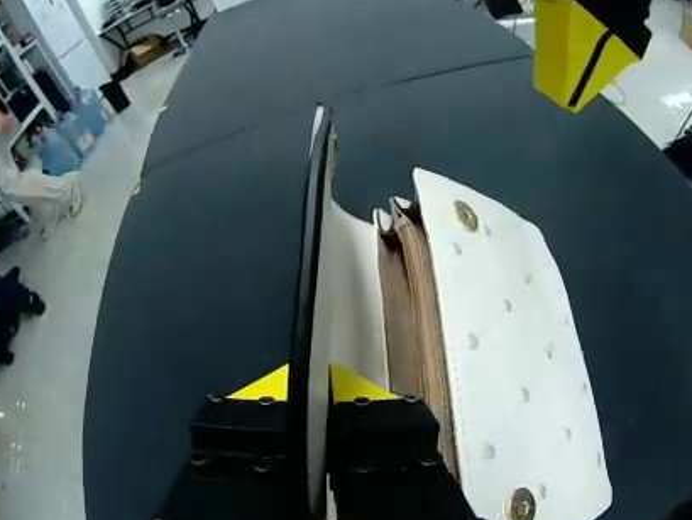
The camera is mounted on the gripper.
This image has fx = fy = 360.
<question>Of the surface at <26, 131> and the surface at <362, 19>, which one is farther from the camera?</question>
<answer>surface at <26, 131></answer>
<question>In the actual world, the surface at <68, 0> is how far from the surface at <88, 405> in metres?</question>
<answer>5.584</answer>
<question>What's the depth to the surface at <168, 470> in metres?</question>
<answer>0.235</answer>
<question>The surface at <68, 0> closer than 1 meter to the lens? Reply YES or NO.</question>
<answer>NO</answer>
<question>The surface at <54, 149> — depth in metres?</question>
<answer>2.334</answer>
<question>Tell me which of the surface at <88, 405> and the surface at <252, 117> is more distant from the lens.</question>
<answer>surface at <252, 117></answer>
